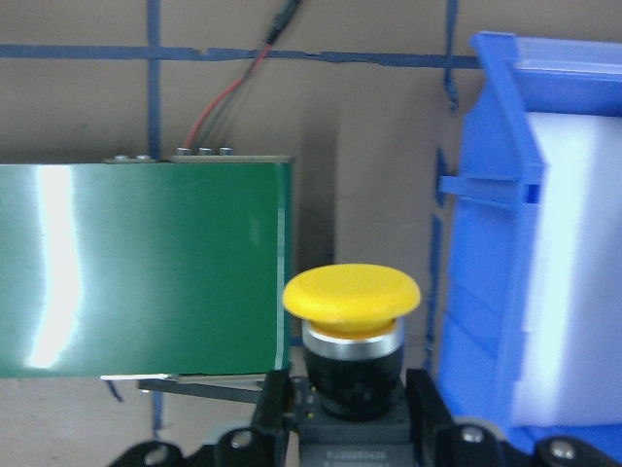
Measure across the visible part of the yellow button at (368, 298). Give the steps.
Actual span ≈ 4.0 cm
Endpoints: (284, 303), (419, 295)
Apparent span = √((419 − 284)² + (303 − 295)²) = 135 px
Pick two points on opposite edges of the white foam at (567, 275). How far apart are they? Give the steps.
Actual span ≈ 25.9 cm
Endpoints: (567, 115), (567, 424)
Apparent span = 424 − 115 = 309 px
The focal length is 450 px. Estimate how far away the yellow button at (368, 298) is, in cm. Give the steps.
Distance = focal length × actual span / apparent span = 450 × 4.0 / 135 = 13.3 cm
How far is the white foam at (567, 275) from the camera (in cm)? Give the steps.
Distance = focal length × actual span / apparent span = 450 × 25.9 / 309 = 37.7 cm
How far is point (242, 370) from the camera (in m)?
0.323
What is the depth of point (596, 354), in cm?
37.8
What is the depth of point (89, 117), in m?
0.360
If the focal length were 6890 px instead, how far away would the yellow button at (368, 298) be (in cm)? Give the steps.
Distance = focal length × actual span / apparent span = 6890 × 4.0 / 135 = 204.1 cm
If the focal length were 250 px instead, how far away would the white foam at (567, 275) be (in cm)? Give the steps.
Distance = focal length × actual span / apparent span = 250 × 25.9 / 309 = 21.0 cm
